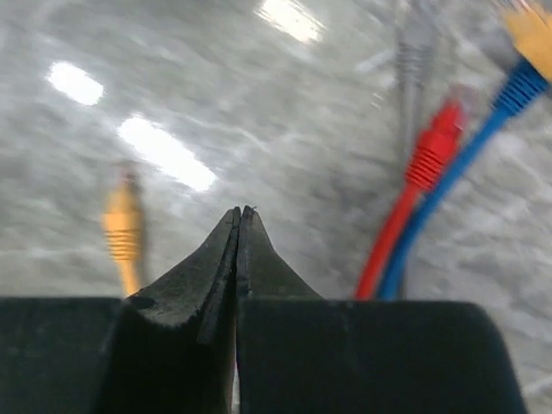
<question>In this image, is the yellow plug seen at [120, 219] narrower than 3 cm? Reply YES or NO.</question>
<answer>YES</answer>
